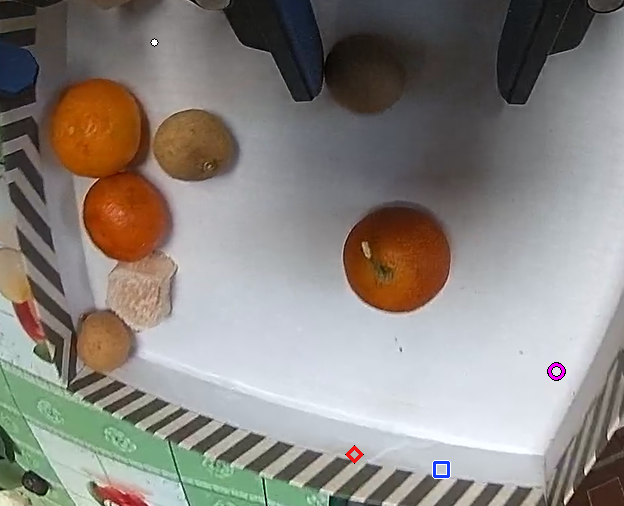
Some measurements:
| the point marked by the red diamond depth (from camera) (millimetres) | 188 |
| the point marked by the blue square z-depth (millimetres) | 180 |
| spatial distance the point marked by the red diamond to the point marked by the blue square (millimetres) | 36 |
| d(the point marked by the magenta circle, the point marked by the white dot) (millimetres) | 187 |
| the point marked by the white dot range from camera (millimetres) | 149 |
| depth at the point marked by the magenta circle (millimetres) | 160 |
